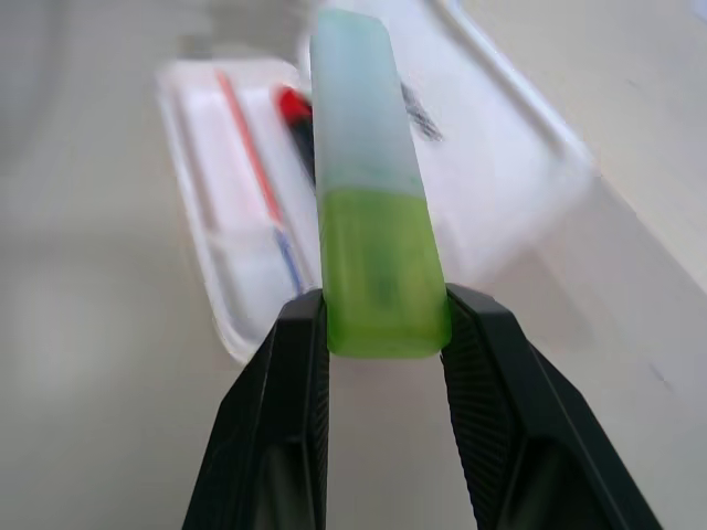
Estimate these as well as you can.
(1) If you measured from the camera, how much farther would the surface at (347, 149) be than the surface at (529, 359) in cm? Tell me briefly.
Solution: The surface at (347, 149) is farther by 5 cm.
(2) Tell me the distance from the viewpoint to the surface at (468, 340). Measure in cm. Tell me briefly.
Solution: It's 8 cm away.
(3) The surface at (569, 411) and the surface at (359, 168): which of them is farther from the lens? Tell me briefly.
Solution: It's the surface at (359, 168).
(4) Can you tell how far the surface at (232, 426) is from the camera in cm? Tell me briefly.
Solution: Close to 6 cm.
(5) The surface at (232, 426) is how far from the surface at (569, 411) in cm? Tell me briefly.
Solution: approx 5 cm
(6) Checking: how far is the surface at (392, 216) from my camera right now in cm? Tell me briefly.
Solution: Around 10 cm.
(7) If you measured straight from the surface at (347, 149) to the surface at (529, 359) with a ruler, what would you get in cm? Tell me briefly.
Solution: 7 cm
